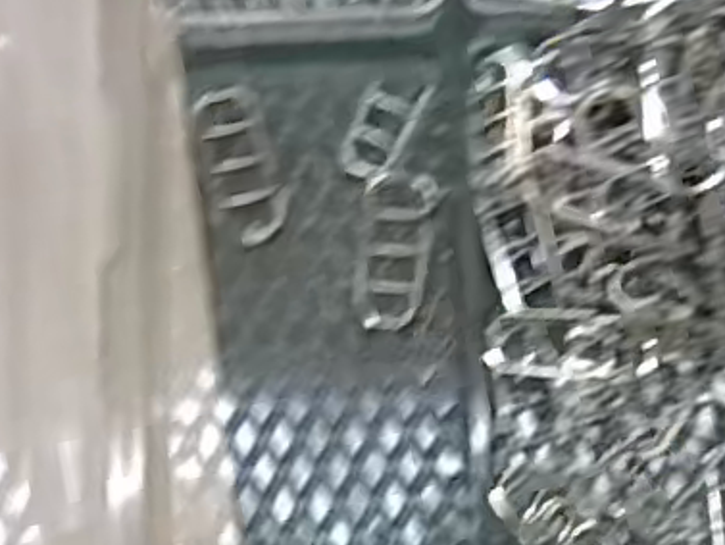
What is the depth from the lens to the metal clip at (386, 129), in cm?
38.2
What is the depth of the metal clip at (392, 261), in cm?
37.3
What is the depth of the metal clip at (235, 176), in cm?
37.9
